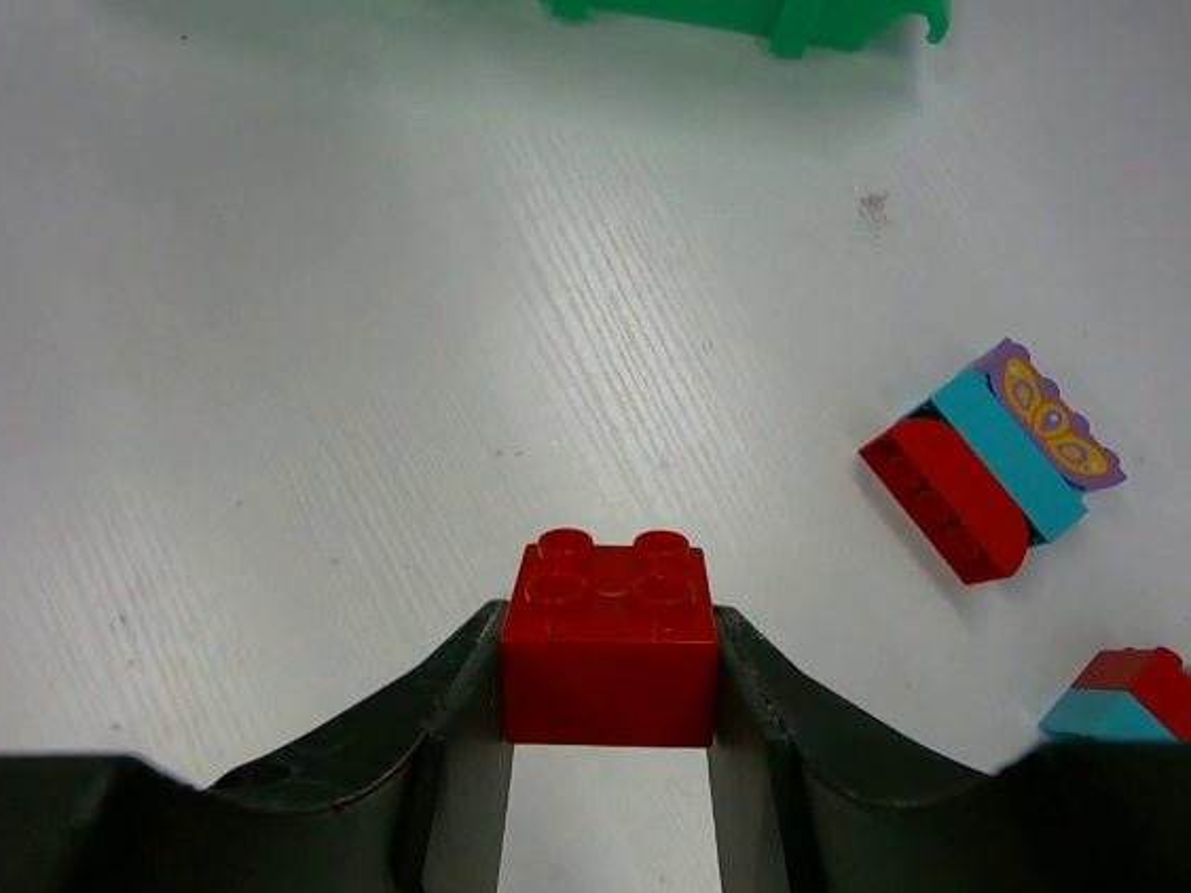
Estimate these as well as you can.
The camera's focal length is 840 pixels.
0.02 m wide hole, the red brick at x=610, y=642 pass or not
If something is missing from the image, reply 'can't see it'. no
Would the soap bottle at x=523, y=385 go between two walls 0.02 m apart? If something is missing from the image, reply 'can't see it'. can't see it
